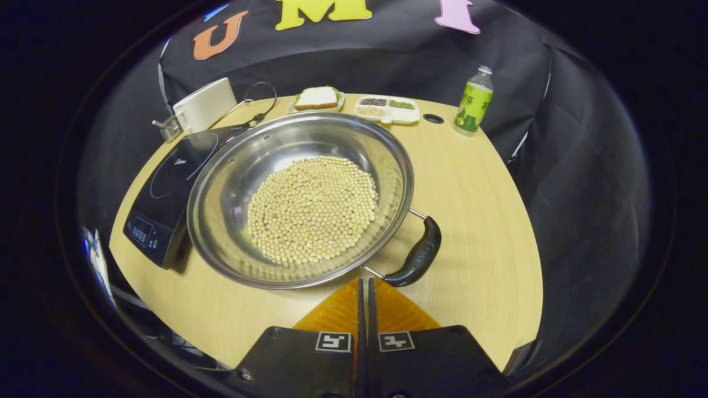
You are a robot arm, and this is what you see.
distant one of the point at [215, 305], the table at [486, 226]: the table at [486, 226]
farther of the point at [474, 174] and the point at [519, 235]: the point at [474, 174]
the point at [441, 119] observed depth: 439 millimetres
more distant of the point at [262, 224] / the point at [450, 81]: the point at [450, 81]
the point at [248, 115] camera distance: 497 millimetres
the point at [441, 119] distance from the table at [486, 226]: 358 millimetres
